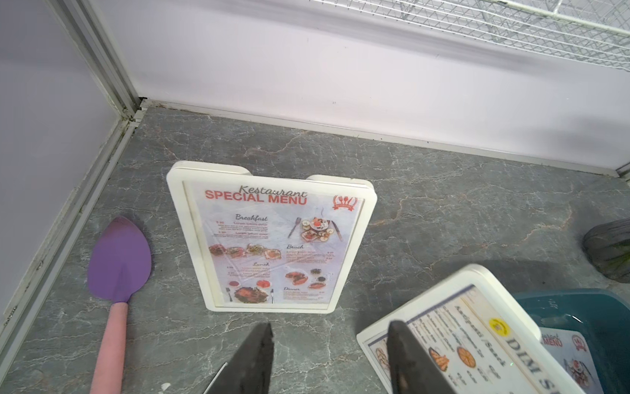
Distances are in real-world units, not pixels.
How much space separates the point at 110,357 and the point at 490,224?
601 millimetres

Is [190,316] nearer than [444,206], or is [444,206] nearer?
[190,316]

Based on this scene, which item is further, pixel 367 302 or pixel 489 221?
pixel 489 221

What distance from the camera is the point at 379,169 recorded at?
1.620ft

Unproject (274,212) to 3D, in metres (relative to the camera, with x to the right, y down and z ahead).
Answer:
(-0.035, 0.013, 0.220)

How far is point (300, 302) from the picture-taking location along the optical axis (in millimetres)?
329

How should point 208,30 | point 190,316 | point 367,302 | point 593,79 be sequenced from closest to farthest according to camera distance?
point 190,316 < point 367,302 < point 208,30 < point 593,79

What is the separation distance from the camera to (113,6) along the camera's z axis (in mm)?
391

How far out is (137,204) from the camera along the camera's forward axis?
39.2 centimetres

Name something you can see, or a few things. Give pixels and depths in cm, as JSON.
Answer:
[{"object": "SPECIAL MENU holder", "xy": [269, 238], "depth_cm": 24.3}]

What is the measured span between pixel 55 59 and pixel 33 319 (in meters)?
0.331

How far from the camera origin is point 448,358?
8.70 inches

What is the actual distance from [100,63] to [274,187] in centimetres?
44.9

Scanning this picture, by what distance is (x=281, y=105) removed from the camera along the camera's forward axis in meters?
0.506

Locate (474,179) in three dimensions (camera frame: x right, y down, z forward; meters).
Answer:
(0.341, -0.035, 0.519)

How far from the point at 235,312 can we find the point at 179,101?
39.9 centimetres

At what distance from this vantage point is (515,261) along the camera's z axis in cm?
43.8

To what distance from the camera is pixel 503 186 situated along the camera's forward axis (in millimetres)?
524
